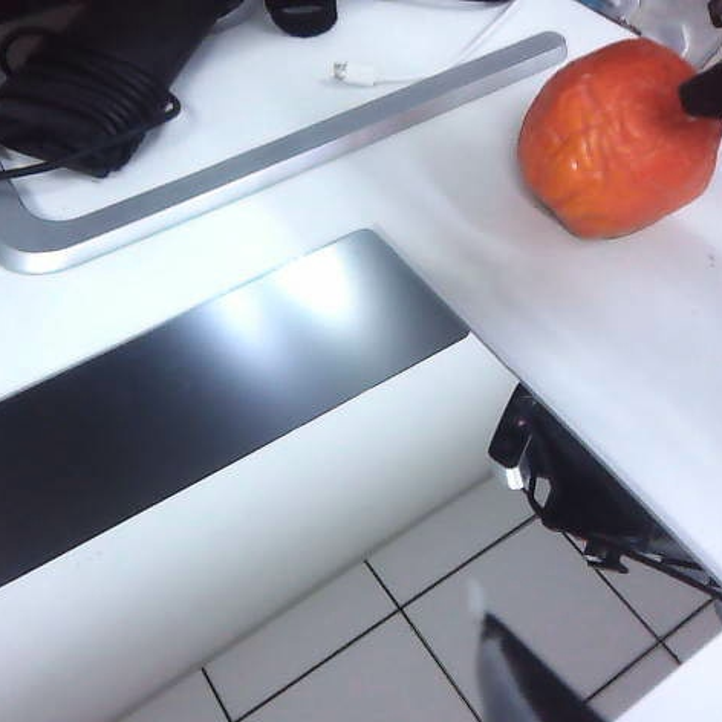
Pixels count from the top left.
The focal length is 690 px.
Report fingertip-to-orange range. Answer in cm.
Approx. 24.5 cm.
